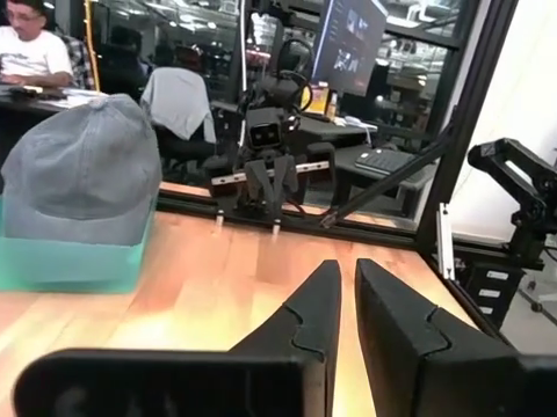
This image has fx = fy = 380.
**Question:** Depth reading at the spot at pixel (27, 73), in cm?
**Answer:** 274

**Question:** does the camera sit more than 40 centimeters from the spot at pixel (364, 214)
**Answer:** Yep

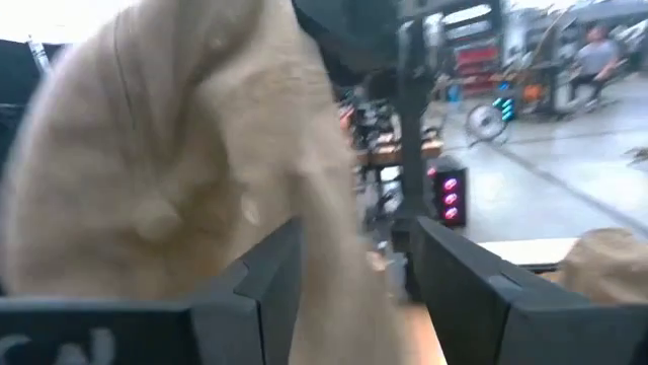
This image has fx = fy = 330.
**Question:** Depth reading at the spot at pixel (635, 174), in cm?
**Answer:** 299

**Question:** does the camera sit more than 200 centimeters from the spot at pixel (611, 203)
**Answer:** Yep

